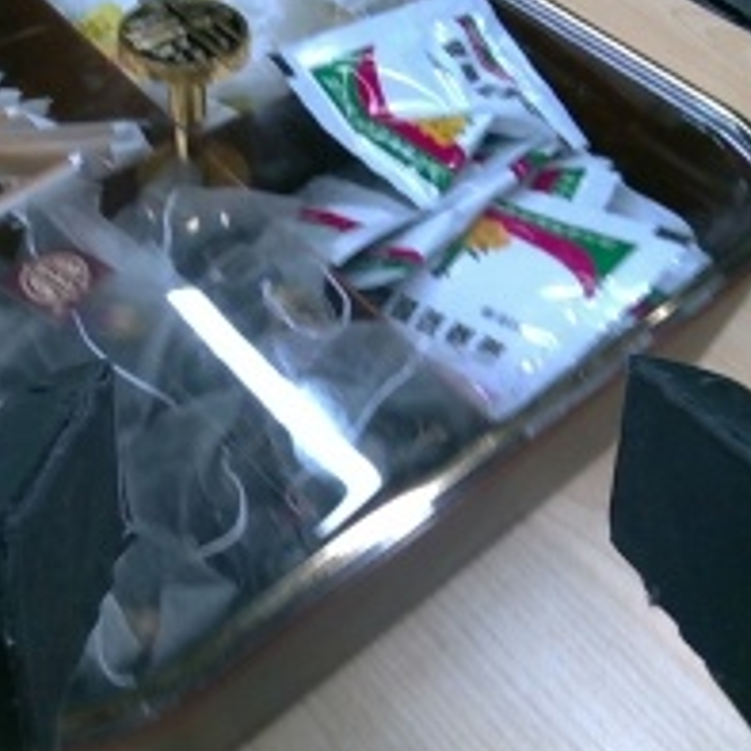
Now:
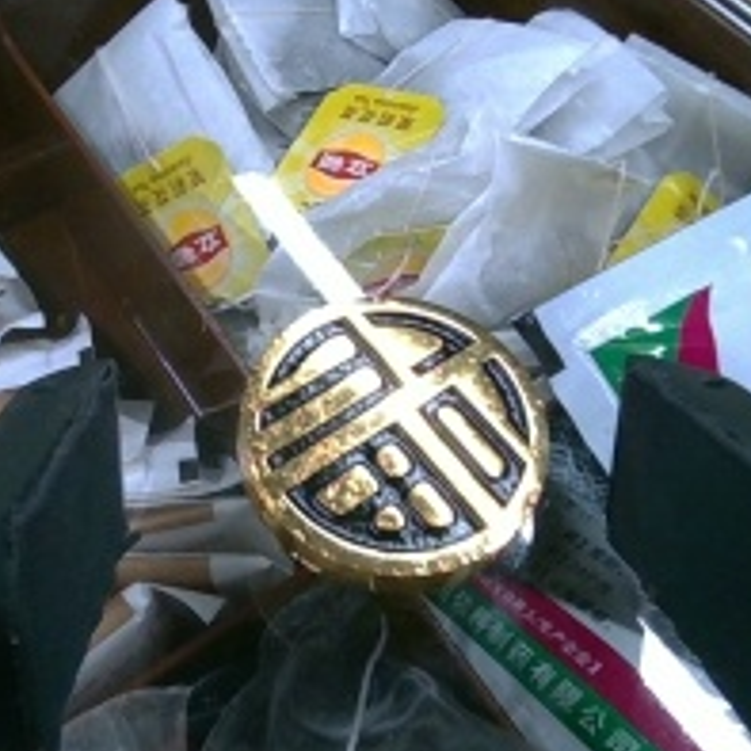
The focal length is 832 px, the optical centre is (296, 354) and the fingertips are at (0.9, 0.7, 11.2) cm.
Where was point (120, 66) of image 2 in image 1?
out of view
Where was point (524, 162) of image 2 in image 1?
[285, 1]
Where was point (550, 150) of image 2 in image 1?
out of view
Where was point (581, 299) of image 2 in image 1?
[305, 46]
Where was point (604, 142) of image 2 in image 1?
out of view
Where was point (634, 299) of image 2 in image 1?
[333, 46]
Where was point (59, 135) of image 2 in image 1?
[32, 7]
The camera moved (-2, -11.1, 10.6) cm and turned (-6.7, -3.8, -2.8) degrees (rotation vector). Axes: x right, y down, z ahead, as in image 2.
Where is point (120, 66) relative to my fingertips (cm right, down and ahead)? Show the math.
In image 1: out of view, so can't triangulate
Depth by eye ~ 17.1 cm
Right of the camera = (x - centre x) * depth / focal length = (120 - 296) * 17.1 / 832 = -3.6 cm
Down from the camera = (y - centre y) * depth / focal length = (66 - 354) * 17.1 / 832 = -5.9 cm
Offset = (right, down, depth) - fingertips = (-3.6, -5.9, 17.1) - (0.9, 0.7, 11.2) = (-4.5, -6.6, 5.9) cm
Between the fingers? no
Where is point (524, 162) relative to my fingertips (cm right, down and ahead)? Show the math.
In image 1: (285, 1)
Lens distortion: small
With the camera's turn undone = (285, 1) rotated by (6.7, 3.8, 2.8) degrees = (362, -120)
Disparity in y = -120 - 162 = -282 px
Pixels from centre = -120 - 354 = -474 px
Depth = (focal length * move down - pixels from centre * move ahead) / disparity = (832 * (-11.1) - (-474) * 10.6) / (-282) = (-9235.2 - (-5024.4)) / (-282) = -4210.8 / (-282) = 14.9 cm
Right of the camera = (x - centre x) * depth / focal length = (524 - 296) * 14.9 / 832 = 4.1 cm
Down from the camera = (y - centre y) * depth / focal length = (162 - 354) * 14.9 / 832 = -3.4 cm
Offset = (right, down, depth) - fingertips = (4.1, -3.4, 14.9) - (0.9, 0.7, 11.2) = (3.2, -4.1, 3.7) cm
Between the fingers? no
